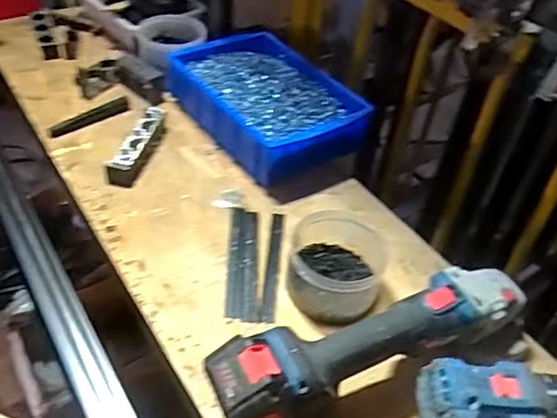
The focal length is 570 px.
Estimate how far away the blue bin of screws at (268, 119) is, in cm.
95.0
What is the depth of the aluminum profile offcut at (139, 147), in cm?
87.5
